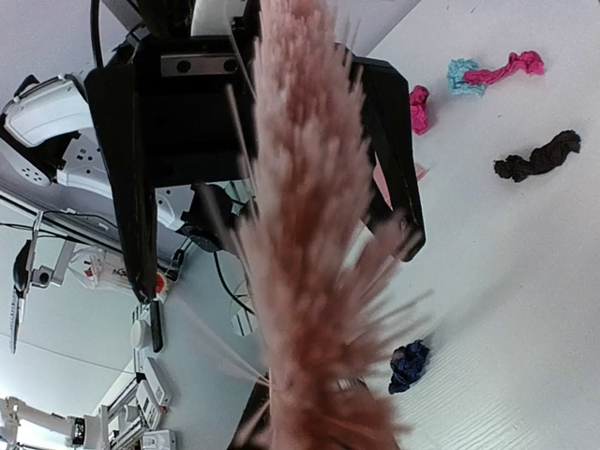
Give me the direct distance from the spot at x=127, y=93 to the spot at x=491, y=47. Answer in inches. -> The distance is about 19.4 inches.
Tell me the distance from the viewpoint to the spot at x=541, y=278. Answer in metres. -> Roughly 0.234 metres.
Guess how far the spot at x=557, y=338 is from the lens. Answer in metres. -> Looks like 0.202 metres.
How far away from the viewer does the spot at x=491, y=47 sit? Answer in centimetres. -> I'd say 36.3 centimetres.
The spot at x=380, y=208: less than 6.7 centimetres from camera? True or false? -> False
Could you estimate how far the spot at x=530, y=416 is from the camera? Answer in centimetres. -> About 19.0 centimetres.
